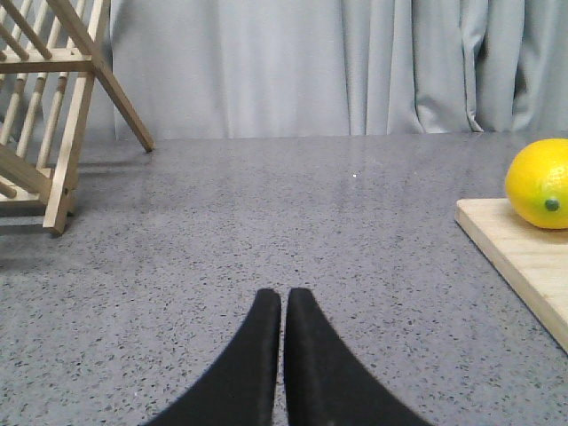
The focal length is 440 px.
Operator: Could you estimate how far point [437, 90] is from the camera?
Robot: The camera is 67.6 cm from point [437, 90].
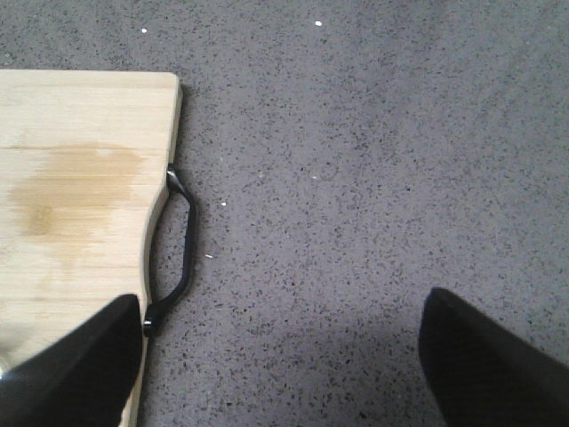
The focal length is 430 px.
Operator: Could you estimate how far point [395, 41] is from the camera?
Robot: The camera is 38.7 cm from point [395, 41].
